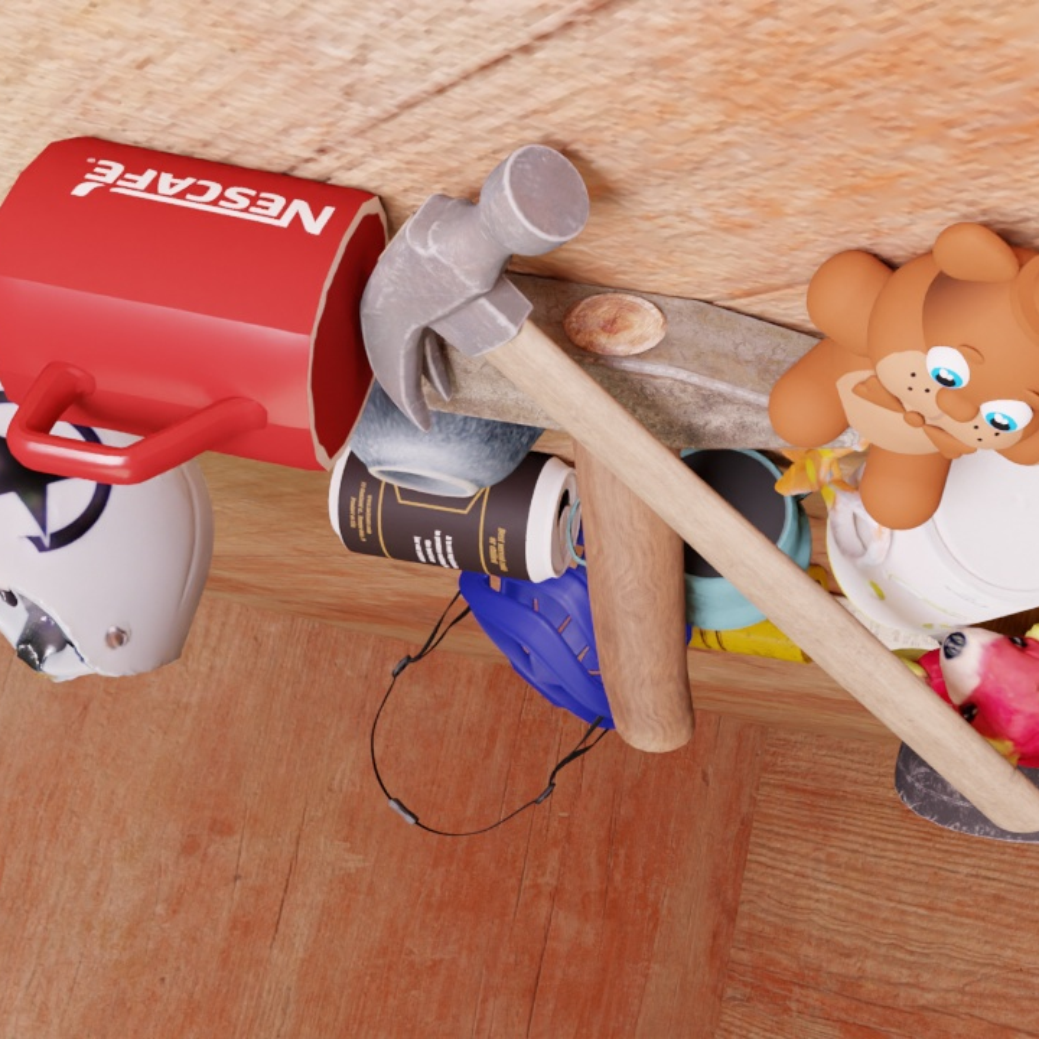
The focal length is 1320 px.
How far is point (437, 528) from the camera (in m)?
0.71
